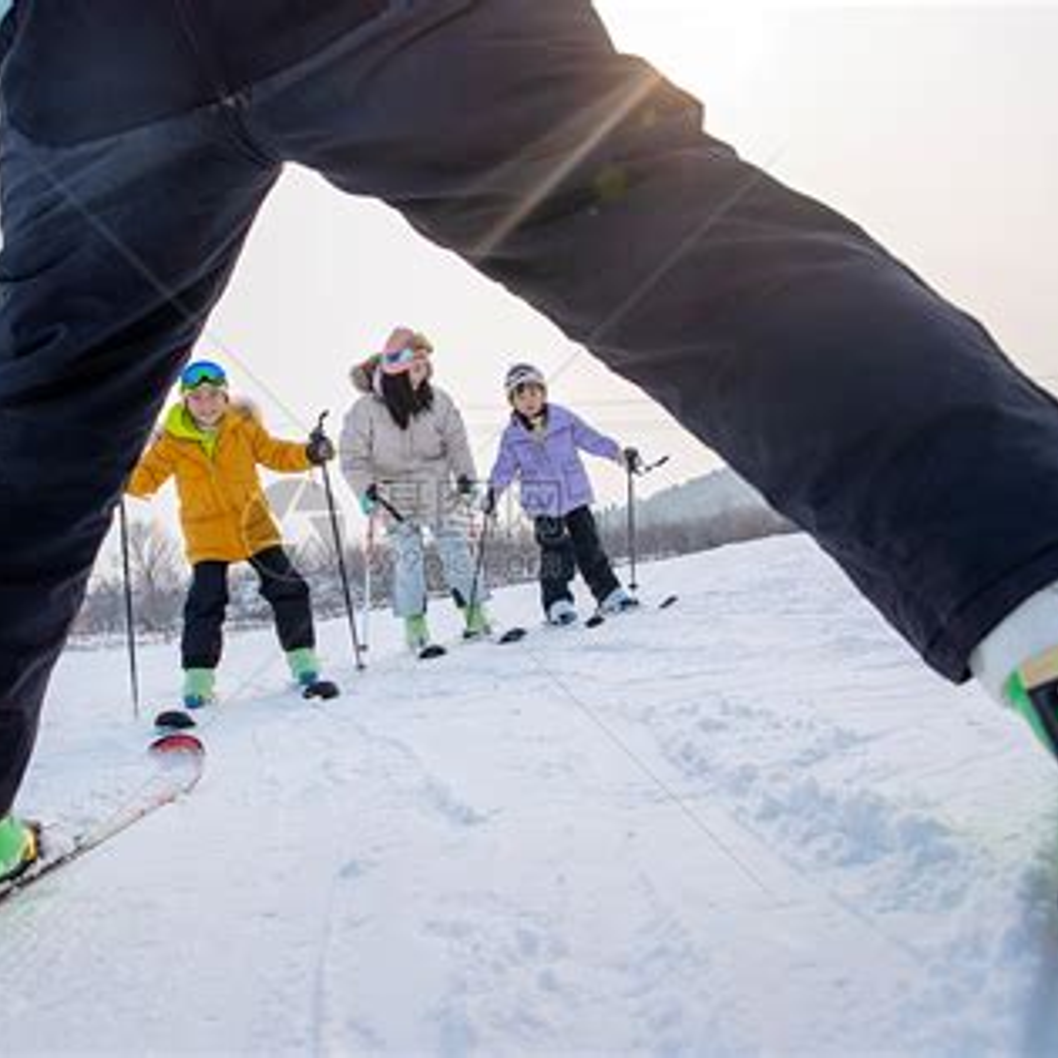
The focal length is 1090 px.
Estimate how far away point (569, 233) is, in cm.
135.4
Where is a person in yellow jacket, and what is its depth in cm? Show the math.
Pixel: (230, 525)
Edge pixels: (199, 361), (307, 690)
Span in pixels = √((307 - 199)² + (690 - 361)²) = 346 px
Real span ≈ 132.5 cm
Depth = focal length · real span / span in pixels = 1090 · 132.5 / 346 = 417.4 cm
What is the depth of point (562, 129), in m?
1.342
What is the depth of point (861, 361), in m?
1.264
